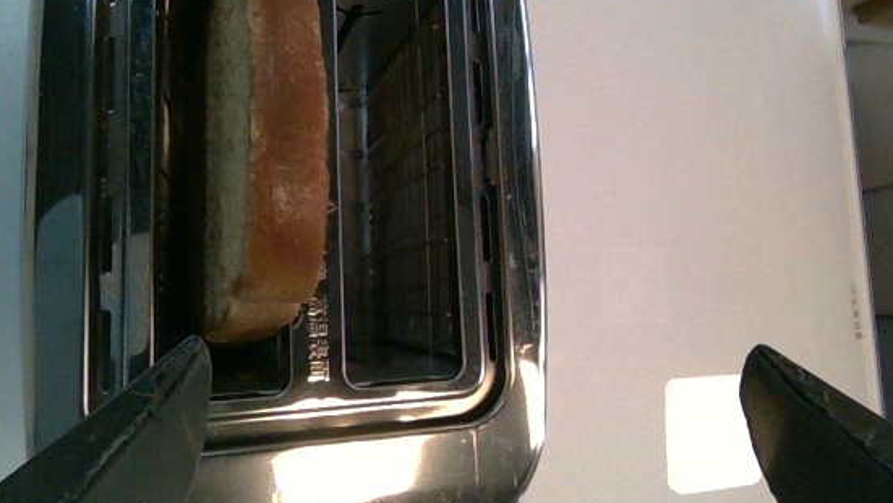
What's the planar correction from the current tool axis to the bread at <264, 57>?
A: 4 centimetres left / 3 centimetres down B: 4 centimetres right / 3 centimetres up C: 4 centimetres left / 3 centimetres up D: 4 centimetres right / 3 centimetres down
C

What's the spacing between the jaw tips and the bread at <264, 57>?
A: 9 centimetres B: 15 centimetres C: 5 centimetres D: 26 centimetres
A

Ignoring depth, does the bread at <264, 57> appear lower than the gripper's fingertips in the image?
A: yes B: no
B

